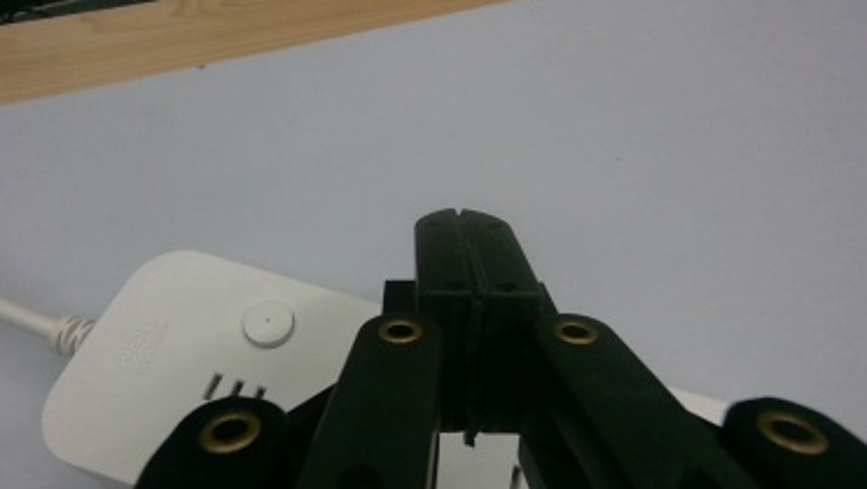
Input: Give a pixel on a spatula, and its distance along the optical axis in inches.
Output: No spatula in view, so I can't say.
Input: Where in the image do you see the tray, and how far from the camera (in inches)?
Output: I can't see the tray here.
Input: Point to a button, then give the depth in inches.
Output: x=269, y=324, 6 inches
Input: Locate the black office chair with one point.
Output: I don't see any black office chair in this image.
